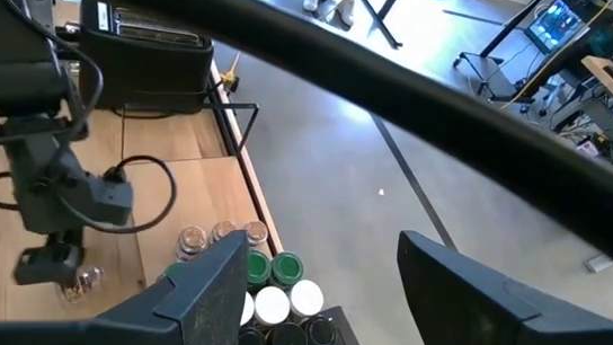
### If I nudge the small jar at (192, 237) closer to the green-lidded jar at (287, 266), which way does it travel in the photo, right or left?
Right.

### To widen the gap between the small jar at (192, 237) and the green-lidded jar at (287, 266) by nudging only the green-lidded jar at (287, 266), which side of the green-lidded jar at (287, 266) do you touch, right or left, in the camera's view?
Left.

